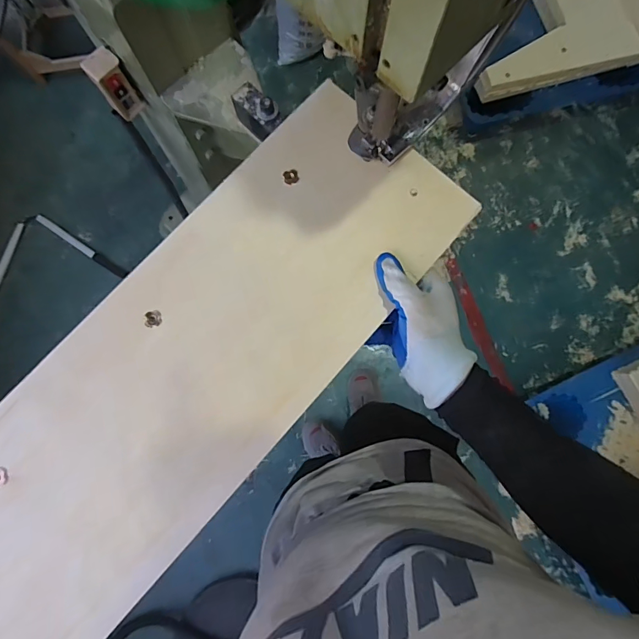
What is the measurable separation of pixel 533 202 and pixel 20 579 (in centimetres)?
167.9

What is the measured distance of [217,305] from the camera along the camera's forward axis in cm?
42.3

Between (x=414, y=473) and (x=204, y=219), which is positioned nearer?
(x=204, y=219)

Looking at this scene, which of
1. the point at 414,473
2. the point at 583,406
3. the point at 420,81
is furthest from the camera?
the point at 583,406

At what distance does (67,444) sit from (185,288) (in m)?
0.185

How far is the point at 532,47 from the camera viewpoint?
128.9 cm

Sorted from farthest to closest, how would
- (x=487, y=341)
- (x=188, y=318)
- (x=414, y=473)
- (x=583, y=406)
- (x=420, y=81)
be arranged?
(x=487, y=341) → (x=583, y=406) → (x=414, y=473) → (x=188, y=318) → (x=420, y=81)

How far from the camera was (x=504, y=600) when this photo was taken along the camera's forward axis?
246mm

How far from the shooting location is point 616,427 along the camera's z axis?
4.210ft

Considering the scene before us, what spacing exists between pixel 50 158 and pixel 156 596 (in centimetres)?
158.1

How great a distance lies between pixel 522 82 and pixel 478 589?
5.124ft

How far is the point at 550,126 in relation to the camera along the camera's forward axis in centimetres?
156.1

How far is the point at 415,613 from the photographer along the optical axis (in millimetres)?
263

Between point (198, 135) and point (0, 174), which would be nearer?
point (198, 135)

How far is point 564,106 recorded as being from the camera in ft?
4.994

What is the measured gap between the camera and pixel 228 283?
0.424 meters

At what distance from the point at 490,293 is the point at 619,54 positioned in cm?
91.7

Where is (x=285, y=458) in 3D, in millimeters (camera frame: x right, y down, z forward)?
(-112, 441, 1377)

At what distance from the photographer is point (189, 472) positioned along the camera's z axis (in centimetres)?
40.5

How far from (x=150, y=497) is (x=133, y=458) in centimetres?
4.0

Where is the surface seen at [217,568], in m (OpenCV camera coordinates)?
(-0.317, 0.761, 1.333)

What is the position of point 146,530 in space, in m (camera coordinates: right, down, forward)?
(-0.161, 0.194, 0.397)

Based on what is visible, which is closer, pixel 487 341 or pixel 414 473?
pixel 414 473
